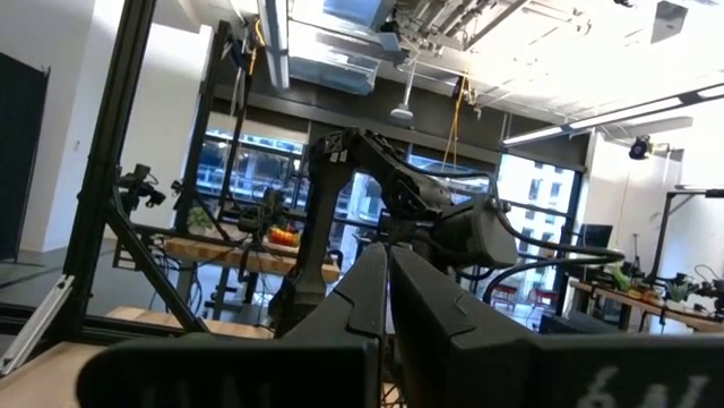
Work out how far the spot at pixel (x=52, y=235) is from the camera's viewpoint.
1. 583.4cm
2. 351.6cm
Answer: 2. 351.6cm
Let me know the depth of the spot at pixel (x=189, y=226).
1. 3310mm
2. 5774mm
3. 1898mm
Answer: 3. 1898mm
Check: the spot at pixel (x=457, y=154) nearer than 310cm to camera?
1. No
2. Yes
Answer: 1. No
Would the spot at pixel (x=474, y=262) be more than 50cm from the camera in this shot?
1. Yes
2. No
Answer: 2. No
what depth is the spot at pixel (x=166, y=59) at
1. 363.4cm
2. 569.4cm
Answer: 1. 363.4cm
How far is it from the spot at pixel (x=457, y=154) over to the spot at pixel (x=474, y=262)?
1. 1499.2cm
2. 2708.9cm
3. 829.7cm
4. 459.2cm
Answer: 4. 459.2cm
